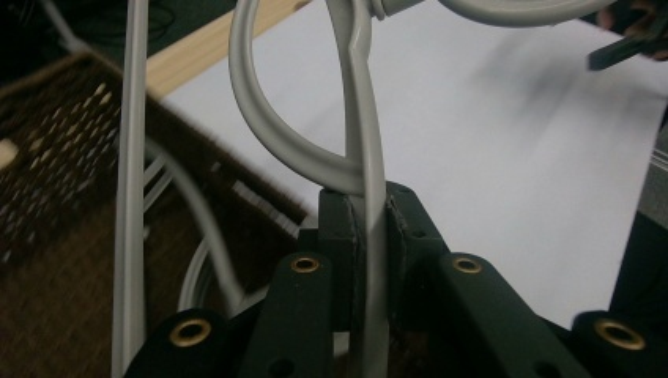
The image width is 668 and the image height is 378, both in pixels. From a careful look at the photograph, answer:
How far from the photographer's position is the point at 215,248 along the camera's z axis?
0.28m

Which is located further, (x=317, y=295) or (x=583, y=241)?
(x=583, y=241)

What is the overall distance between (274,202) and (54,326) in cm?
20.0

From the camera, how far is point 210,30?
20.17 inches

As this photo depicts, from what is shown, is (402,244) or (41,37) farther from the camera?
(41,37)

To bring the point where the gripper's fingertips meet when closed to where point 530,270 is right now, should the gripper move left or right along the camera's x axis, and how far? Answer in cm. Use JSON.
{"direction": "right", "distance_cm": 17.7}

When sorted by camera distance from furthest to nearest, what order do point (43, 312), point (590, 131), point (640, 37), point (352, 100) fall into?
point (590, 131) → point (640, 37) → point (43, 312) → point (352, 100)

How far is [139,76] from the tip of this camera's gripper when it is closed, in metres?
0.09

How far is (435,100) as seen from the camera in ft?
1.45

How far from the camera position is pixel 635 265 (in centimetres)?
42.5

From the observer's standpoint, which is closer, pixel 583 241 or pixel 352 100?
pixel 352 100

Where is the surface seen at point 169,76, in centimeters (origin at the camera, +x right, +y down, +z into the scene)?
(-21.9, -15.1, 45.5)

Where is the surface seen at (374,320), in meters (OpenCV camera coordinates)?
(0.010, 0.033, 0.085)

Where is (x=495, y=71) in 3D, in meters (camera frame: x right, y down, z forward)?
(0.231, -0.165, 0.480)

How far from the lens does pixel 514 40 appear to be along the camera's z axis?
20.64 inches

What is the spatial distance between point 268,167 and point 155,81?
0.725ft

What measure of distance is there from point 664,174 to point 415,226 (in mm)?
1640

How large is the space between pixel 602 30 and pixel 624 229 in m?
0.38

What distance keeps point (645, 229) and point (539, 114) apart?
0.709 ft

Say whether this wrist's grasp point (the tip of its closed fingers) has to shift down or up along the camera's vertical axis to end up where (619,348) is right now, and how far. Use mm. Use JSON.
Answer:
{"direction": "down", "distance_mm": 19}

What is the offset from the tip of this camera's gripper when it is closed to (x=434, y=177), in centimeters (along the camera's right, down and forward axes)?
(10.1, -1.9, 26.1)

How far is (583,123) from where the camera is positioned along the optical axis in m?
0.43

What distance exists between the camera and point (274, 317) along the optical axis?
0.06 meters

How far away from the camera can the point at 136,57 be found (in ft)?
0.39

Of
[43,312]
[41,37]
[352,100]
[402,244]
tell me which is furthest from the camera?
[41,37]

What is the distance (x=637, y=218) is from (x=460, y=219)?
316 millimetres

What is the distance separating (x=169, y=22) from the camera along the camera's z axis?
62.55 inches
